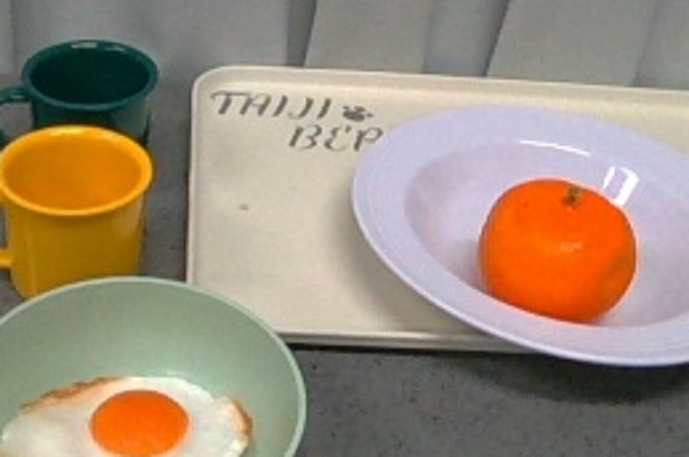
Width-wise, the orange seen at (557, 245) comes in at 73 millimeters.
